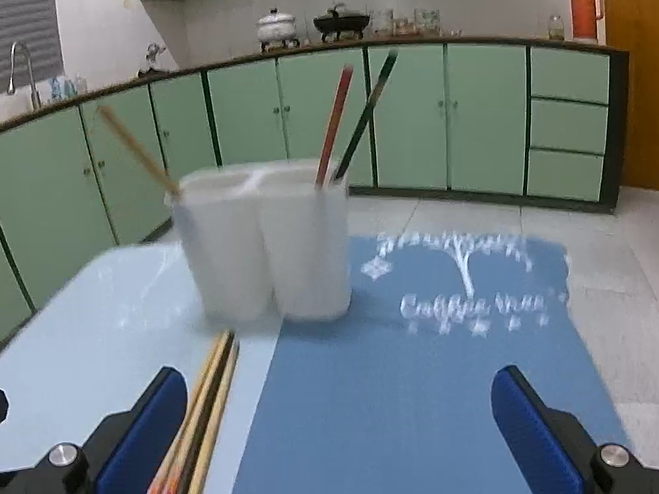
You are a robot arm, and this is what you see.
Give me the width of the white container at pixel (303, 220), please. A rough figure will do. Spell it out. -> Seven centimetres.
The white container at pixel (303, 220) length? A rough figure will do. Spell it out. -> Fourteen centimetres.
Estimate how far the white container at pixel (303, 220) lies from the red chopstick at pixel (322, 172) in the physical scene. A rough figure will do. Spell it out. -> Four centimetres.
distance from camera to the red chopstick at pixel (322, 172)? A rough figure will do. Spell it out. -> Twenty-eight centimetres.
